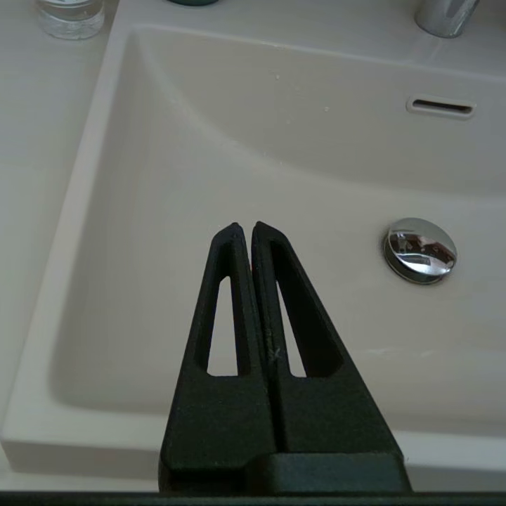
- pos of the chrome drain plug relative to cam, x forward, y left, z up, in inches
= (17.3, -8.0, 0.6)
